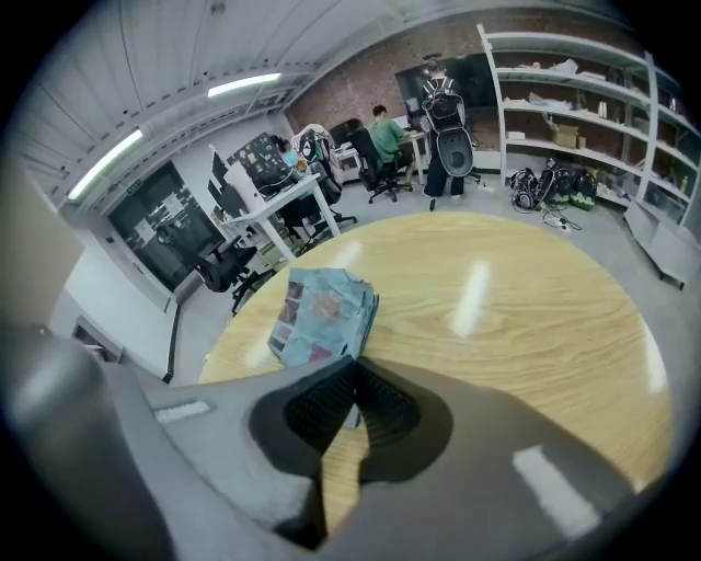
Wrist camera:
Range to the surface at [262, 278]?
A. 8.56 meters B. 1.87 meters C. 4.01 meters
B
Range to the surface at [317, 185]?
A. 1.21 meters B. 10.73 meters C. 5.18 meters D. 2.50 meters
A
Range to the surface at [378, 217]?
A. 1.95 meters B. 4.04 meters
A
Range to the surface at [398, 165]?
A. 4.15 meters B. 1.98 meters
B
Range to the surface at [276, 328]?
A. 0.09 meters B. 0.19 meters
B
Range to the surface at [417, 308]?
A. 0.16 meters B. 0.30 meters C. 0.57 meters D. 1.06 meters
A
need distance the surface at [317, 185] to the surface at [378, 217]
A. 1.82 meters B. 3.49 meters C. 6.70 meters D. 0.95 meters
D
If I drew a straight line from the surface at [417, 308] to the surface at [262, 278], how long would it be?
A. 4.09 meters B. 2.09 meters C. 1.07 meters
B
